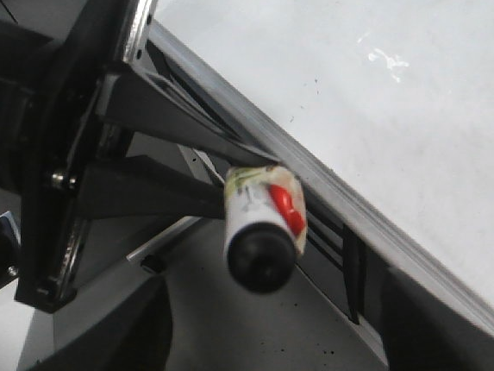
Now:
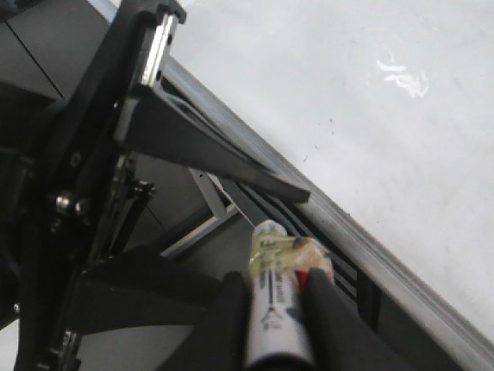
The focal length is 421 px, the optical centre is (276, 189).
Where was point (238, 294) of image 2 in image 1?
on the gripper
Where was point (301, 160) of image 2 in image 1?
[288, 121]
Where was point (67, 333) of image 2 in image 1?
[66, 256]
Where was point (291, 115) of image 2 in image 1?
[279, 78]
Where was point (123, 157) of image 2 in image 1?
moved
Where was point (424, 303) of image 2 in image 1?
[399, 247]
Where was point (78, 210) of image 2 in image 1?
moved
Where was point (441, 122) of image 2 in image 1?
[418, 76]
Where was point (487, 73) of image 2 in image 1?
[459, 28]
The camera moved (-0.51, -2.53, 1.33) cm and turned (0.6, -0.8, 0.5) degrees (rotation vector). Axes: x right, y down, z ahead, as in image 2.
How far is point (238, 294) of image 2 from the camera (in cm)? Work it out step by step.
Match in image 1: it moves with the camera, so can't triangulate
Depth by eye ≈ 9.7 cm
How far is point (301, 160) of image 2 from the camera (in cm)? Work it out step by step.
Match in image 1: (288, 121)
Lens distortion: small
Without the rotation = (288, 121) rotated by (-0.6, 0.8, -0.5) degrees = (293, 125)
Parallax in y = 125 - 160 = -35 px
Pixels from centre = 125 - 189 = -64 px
Depth = (focal length × move down - pixels from centre × move ahead) / parallax = (421 × (-2.53) - (-64) × 1.33) / (-35) = (-1065.13 - (-85.12)) / (-35) = -980.01 / (-35) = 28.0 cm
